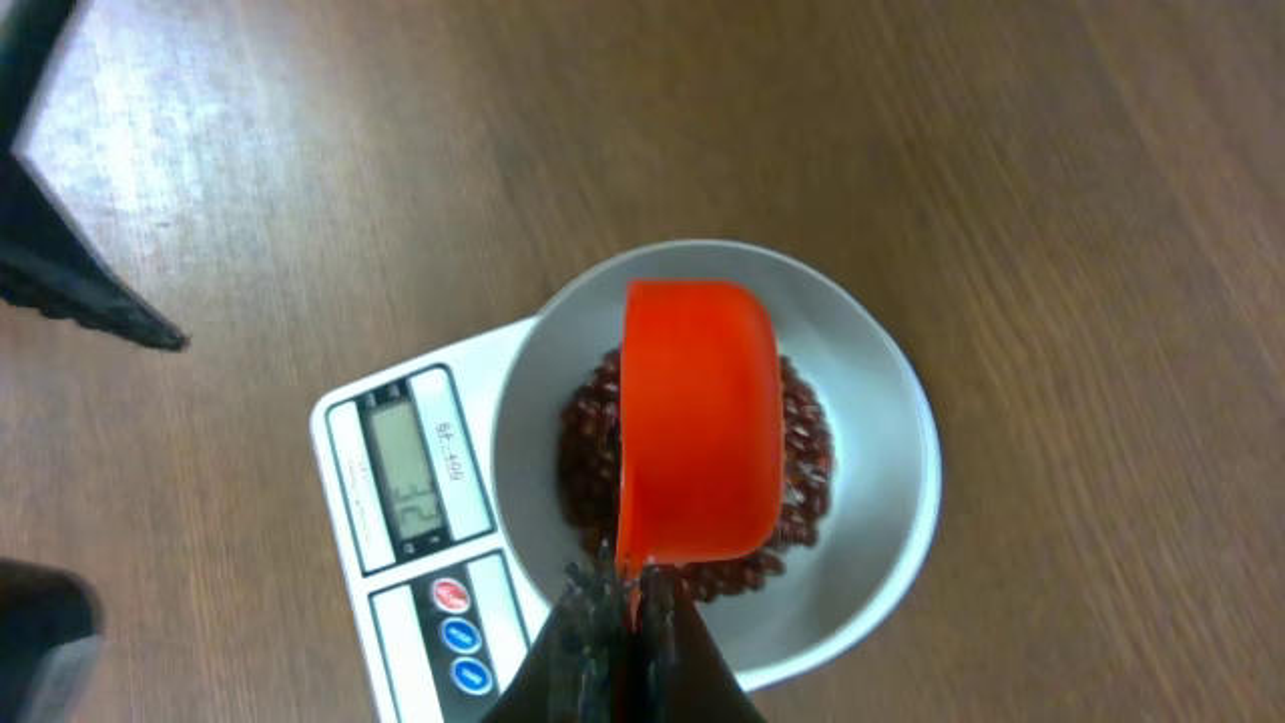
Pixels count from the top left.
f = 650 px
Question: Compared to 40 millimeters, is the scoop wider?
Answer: no

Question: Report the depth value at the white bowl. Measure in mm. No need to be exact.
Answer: about 184 millimeters

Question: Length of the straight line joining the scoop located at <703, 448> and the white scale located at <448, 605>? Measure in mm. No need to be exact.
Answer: about 171 millimeters

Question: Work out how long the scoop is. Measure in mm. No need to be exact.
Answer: about 49 millimeters

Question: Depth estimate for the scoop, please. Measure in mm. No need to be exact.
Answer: about 105 millimeters

